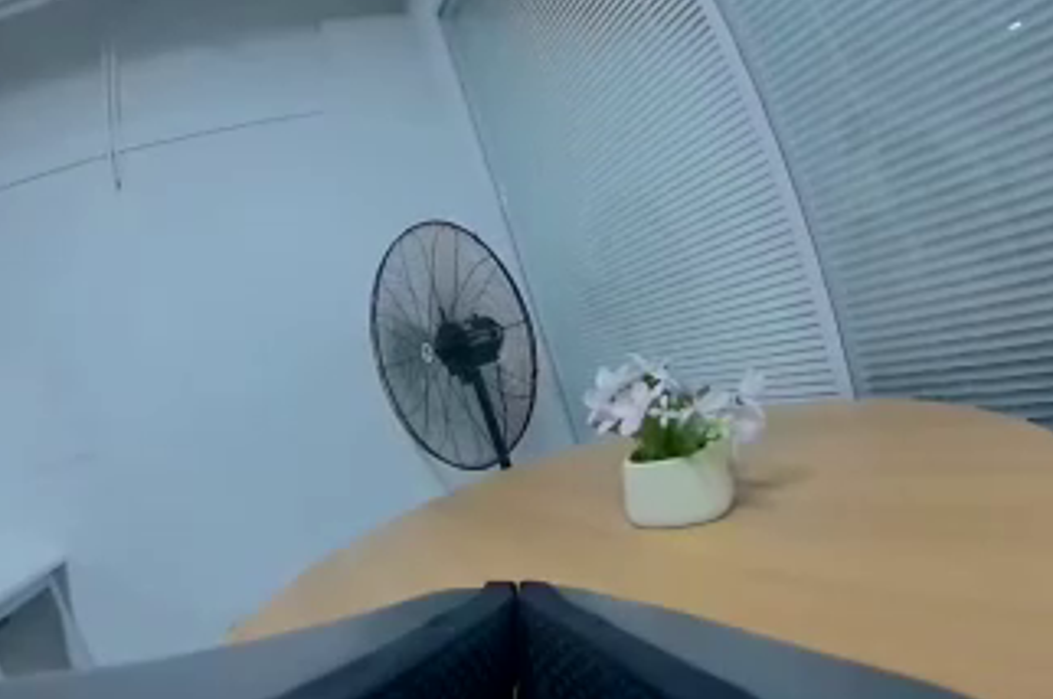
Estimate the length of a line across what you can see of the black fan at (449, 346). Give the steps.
True span ≈ 48.5 cm
Opposite edges: (379, 355), (531, 336)
Span in the image = √((531 - 379)² + (355 - 336)²) = 153 px
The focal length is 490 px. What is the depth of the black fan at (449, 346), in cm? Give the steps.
Depth = focal length · true span / span in the image = 490 · 48.5 / 153 = 155.3 cm
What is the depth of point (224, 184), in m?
1.667
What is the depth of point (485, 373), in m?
1.556
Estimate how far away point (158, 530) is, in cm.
143.9
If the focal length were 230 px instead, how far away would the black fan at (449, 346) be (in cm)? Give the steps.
Depth = focal length · true span / span in the image = 230 · 48.5 / 153 = 72.9 cm
